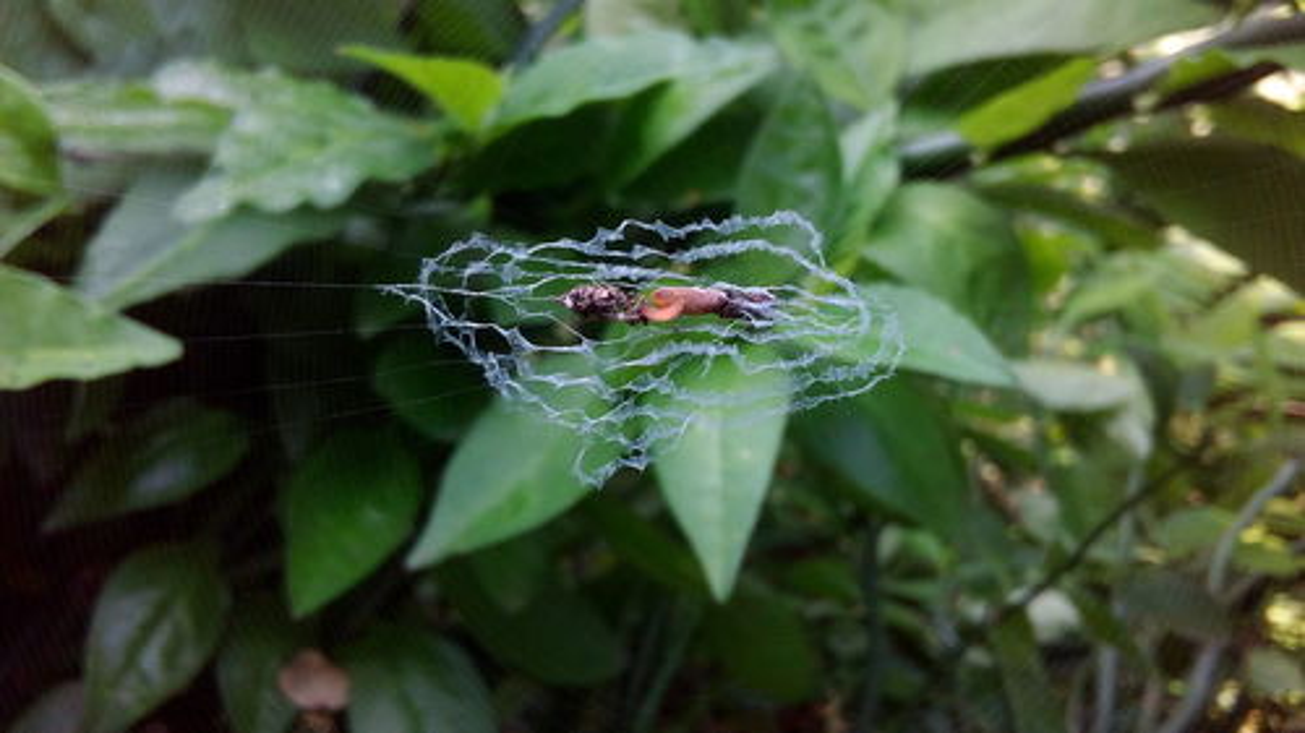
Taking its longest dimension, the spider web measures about 53 mm.
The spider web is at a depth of 146 mm.
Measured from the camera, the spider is 138 mm away.
